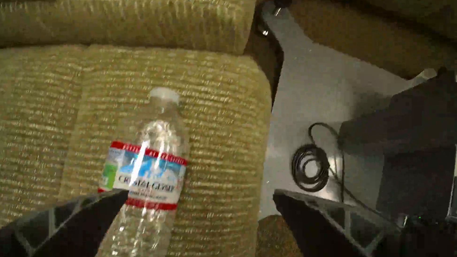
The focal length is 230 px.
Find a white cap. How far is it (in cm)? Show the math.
Pixel: (159, 92)
Edges: (150, 90), (179, 97)
Span in pixels = √((179 - 150)² + (97 - 90)²) = 30 px
Real span ≈ 2.6 cm
Depth = focal length × real span / span in pixels = 230 × 2.6 / 30 = 19.9 cm
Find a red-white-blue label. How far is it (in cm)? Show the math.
Pixel: (151, 175)
Edges: (104, 167), (181, 188)
Span in pixels = √((181 - 104)² + (188 - 167)²) = 80 px
Real span ≈ 6.1 cm
Depth = focal length × real span / span in pixels = 230 × 6.1 / 80 = 17.5 cm
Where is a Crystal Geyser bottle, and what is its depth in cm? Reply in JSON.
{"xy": [147, 157], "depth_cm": 16.5}
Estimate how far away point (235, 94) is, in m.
0.252
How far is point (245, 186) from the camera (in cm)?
25.2
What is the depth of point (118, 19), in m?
0.216
